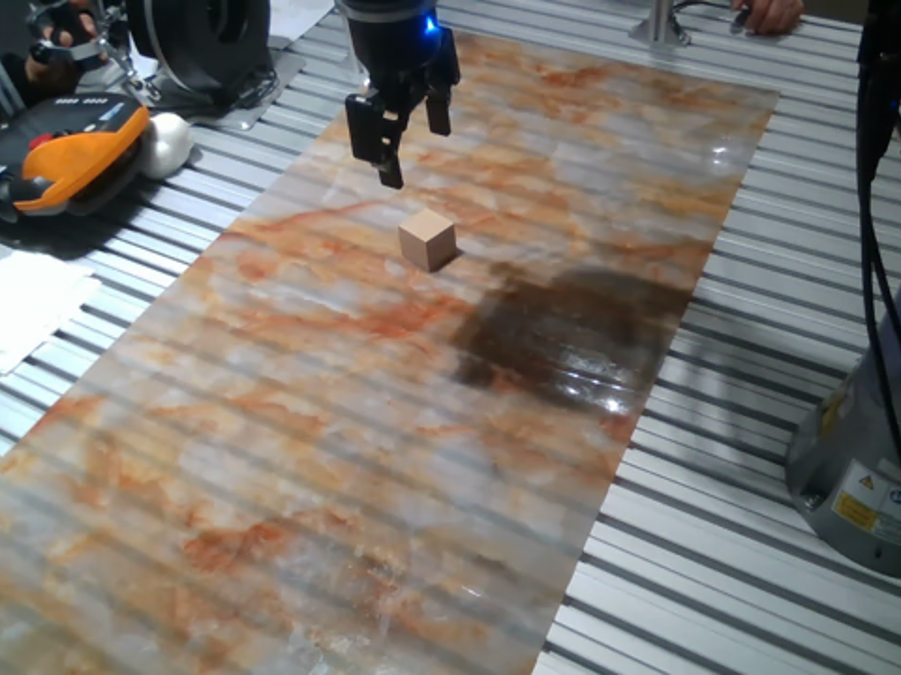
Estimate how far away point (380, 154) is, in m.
0.75
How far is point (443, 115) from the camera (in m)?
0.84
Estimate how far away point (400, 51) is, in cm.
70.9
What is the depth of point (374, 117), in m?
0.72
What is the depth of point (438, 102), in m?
0.83
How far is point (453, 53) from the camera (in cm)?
80.8
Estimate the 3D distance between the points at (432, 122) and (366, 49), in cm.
14.5
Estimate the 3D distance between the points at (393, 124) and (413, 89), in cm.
3.6
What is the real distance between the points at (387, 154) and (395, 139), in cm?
1.5
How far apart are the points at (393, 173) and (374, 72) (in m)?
0.10
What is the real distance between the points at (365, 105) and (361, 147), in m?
0.05
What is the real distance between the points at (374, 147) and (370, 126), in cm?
1.9
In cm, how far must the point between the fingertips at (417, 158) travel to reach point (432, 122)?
4.5
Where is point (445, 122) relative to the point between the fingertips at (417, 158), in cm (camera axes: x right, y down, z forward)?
2.6, -3.7, 1.1
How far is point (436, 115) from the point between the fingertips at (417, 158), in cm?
4.8
